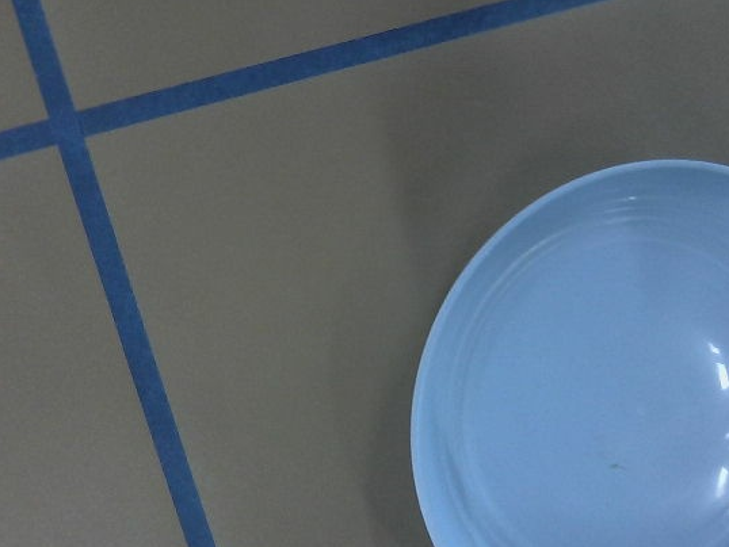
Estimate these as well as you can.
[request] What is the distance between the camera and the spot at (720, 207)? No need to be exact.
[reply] 25 cm
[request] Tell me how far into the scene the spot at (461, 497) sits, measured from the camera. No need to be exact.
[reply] 25 cm
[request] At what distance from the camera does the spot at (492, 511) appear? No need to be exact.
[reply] 25 cm
